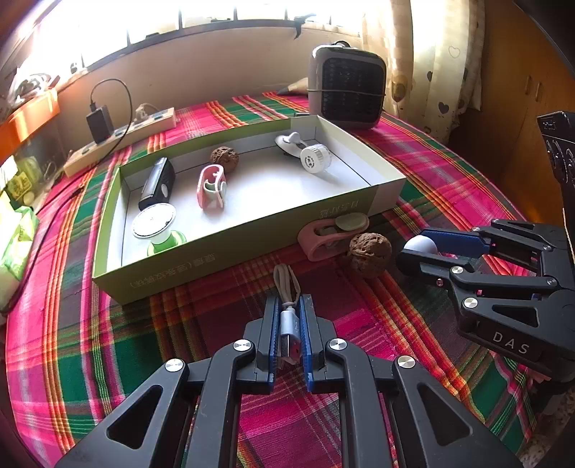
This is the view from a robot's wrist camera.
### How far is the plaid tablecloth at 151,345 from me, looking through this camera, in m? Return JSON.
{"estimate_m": 0.11}

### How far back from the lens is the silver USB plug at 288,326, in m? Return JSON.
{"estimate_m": 0.10}

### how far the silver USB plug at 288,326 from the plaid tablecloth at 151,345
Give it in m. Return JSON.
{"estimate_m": 0.09}

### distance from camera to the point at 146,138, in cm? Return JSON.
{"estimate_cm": 30}

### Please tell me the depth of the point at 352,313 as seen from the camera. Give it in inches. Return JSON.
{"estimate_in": 5}

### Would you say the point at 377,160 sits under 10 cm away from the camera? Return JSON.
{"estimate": false}

